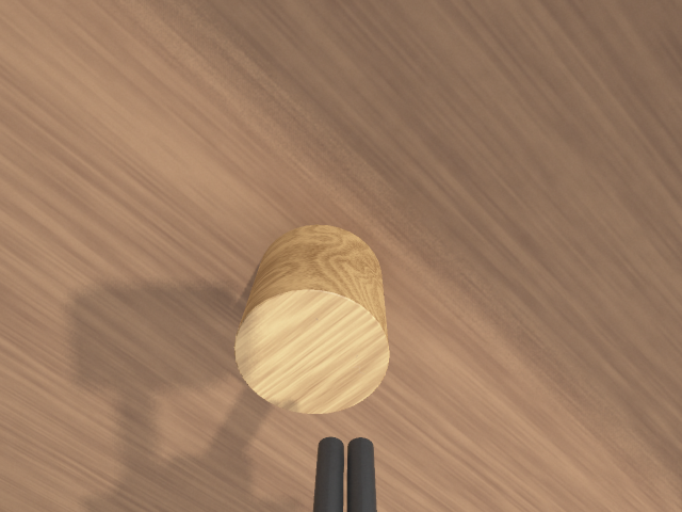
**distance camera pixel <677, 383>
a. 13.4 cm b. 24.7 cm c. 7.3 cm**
b

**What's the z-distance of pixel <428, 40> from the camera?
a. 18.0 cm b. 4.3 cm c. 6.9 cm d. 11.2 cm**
a

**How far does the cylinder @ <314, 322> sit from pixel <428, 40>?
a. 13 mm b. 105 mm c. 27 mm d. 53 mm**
b

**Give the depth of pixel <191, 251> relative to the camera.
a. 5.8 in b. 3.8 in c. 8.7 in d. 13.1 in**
c

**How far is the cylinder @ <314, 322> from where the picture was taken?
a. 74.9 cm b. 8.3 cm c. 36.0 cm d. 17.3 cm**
d

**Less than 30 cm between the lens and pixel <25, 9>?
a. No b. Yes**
b

